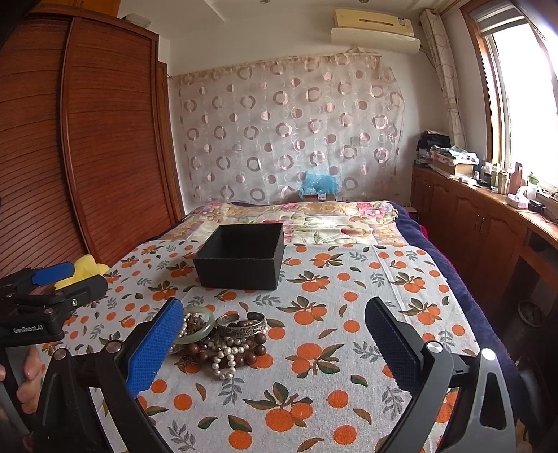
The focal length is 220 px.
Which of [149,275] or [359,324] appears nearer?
[359,324]

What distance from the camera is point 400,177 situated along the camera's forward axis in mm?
1966

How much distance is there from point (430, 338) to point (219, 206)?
1514 millimetres

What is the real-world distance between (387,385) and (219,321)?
20.7 cm

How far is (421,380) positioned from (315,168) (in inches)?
86.28

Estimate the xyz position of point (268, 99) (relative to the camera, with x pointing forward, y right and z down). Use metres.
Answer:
(1.887, -0.096, -1.224)

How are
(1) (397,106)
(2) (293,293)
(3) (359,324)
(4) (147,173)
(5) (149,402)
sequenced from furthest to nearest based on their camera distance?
(1) (397,106) → (4) (147,173) → (2) (293,293) → (3) (359,324) → (5) (149,402)

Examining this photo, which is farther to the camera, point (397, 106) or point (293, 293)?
point (397, 106)

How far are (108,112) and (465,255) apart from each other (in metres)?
2.273

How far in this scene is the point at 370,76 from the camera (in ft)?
5.372

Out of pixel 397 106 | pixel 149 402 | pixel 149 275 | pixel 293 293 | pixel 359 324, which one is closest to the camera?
pixel 149 402

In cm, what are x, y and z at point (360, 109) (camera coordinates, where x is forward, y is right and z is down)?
(179.2, 76.3, -111.6)

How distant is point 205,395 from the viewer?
0.169 m

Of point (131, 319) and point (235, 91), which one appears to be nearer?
point (131, 319)

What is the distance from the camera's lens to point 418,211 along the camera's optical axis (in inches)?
73.33

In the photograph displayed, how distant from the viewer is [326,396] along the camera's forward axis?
0.538ft

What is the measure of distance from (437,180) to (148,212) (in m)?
2.126

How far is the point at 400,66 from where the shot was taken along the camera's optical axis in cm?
153.0

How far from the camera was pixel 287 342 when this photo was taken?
235mm

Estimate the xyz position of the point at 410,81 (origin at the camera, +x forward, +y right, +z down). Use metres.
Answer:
(1.575, 1.311, -1.470)

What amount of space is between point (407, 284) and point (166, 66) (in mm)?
2772

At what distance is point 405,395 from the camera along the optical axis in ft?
0.473

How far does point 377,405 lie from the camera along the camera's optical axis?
143mm
